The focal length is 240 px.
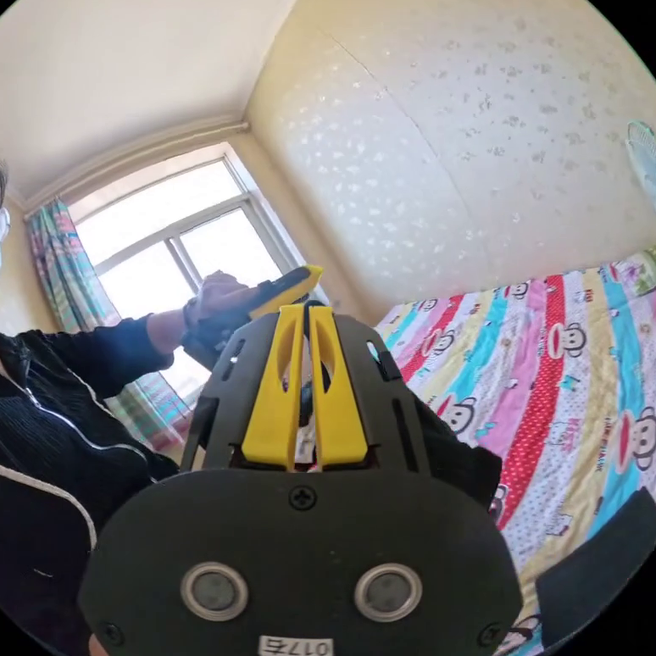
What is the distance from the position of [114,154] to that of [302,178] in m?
1.732

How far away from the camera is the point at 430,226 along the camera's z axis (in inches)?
53.16

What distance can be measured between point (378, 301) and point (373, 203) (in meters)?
0.841

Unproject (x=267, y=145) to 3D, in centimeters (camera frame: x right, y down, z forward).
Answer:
(-55.3, -178.1, 183.9)

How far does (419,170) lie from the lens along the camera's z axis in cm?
117.7

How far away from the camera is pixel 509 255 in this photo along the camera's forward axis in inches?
42.55

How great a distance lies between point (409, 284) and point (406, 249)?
271mm

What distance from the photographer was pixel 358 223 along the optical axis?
1.745 meters

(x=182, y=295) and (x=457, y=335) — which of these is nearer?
(x=457, y=335)

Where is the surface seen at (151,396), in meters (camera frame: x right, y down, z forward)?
(-1.211, 0.496, 1.319)

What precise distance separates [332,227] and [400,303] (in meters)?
0.877

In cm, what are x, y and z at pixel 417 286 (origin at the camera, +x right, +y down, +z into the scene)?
(67.0, -29.8, 169.0)

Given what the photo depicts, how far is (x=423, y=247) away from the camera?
4.847 ft

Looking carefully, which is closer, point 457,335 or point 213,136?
point 457,335

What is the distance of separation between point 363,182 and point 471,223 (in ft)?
2.630

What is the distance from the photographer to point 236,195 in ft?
6.504

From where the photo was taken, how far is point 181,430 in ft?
4.621

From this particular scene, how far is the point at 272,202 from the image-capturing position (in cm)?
194.4

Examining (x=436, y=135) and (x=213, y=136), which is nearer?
(x=436, y=135)

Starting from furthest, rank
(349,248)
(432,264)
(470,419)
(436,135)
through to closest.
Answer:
(349,248), (432,264), (436,135), (470,419)

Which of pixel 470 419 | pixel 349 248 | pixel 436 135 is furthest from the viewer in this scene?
pixel 349 248

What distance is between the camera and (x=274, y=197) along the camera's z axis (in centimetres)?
195.3

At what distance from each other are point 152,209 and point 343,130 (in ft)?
5.692
